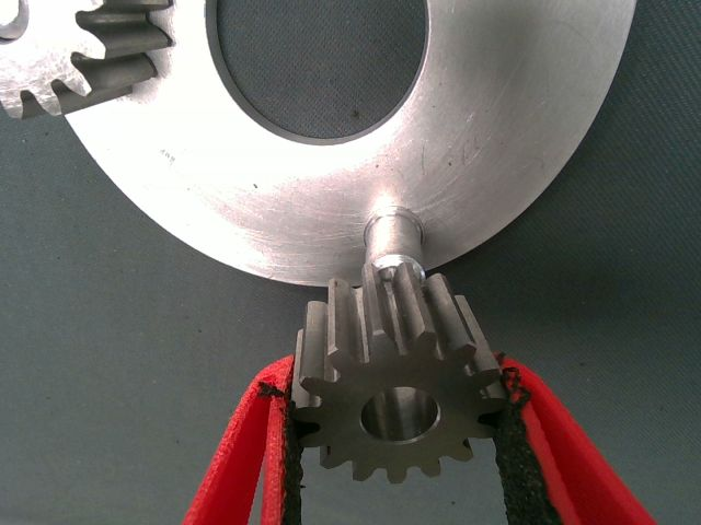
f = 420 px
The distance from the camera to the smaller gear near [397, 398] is 91 mm.
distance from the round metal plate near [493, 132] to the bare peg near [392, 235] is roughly 36 mm
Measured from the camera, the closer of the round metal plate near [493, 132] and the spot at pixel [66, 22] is the spot at pixel [66, 22].
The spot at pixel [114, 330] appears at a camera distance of 151 mm.
